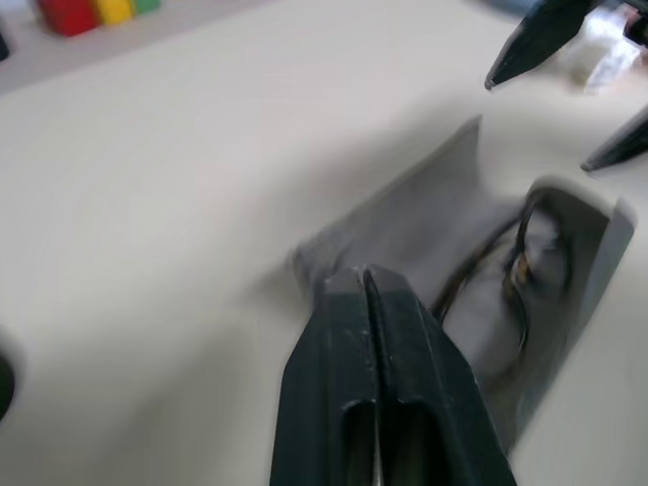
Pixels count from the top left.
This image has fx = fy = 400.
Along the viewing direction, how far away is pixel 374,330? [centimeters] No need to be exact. Its depth is about 7 cm.
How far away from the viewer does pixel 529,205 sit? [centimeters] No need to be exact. Depth: 23 cm.
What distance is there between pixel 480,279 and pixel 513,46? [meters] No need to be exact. About 0.11 m apart.
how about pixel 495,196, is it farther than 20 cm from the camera Yes.
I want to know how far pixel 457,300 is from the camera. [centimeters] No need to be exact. Roughly 19 cm from the viewpoint.
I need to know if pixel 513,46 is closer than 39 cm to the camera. Yes.
